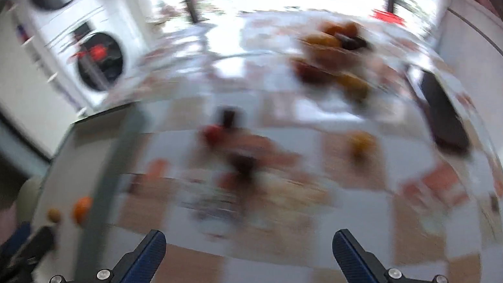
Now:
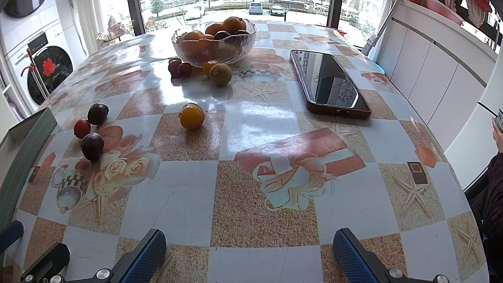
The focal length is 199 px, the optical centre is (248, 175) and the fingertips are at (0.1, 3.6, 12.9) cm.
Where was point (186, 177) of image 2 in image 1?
[367, 207]
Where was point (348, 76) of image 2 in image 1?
[452, 102]
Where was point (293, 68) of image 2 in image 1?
[409, 87]
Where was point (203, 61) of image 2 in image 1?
[331, 68]
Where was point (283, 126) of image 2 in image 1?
[422, 156]
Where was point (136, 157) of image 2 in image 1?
[307, 181]
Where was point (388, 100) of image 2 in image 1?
[475, 127]
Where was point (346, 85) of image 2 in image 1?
[453, 114]
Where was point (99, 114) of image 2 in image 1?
[230, 117]
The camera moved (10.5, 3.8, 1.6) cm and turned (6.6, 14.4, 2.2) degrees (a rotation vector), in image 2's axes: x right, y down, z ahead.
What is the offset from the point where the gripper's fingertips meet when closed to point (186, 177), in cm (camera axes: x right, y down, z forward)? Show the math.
In image 1: (367, 207)
Lens distortion: too large to triangulate
Estimated depth ≈ 13.9 cm
Right of the camera ≈ -4.5 cm
Down from the camera ≈ 0.2 cm
From the fingertips = (right, down, depth) - fingertips = (-4.5, 0.2, 13.9) - (0.1, 3.6, 12.9) = (-4.6, -3.4, 1.0) cm
Between the fingers? no
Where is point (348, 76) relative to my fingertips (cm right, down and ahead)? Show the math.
In image 1: (452, 102)
Lens distortion: too large to triangulate
Estimated depth ≈ 21.6 cm
Right of the camera ≈ 13.4 cm
Down from the camera ≈ -13.0 cm
From the fingertips = (right, down, depth) - fingertips = (13.4, -13.0, 21.6) - (0.1, 3.6, 12.9) = (13.3, -16.6, 8.7) cm
Between the fingers? no
